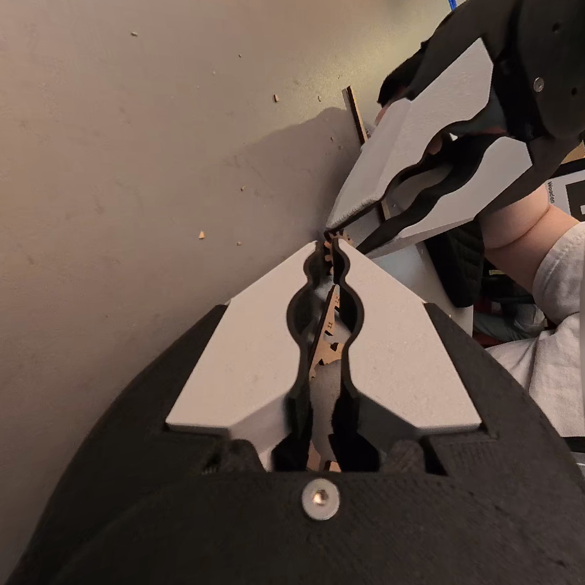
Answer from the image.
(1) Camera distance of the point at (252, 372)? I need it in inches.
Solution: 3.1
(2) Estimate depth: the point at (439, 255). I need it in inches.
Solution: 10.7
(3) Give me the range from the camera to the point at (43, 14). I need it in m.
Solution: 0.090
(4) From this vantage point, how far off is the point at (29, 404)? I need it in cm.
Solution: 8.4
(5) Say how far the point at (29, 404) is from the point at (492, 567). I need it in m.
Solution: 0.095
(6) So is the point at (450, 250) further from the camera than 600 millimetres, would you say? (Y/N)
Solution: N
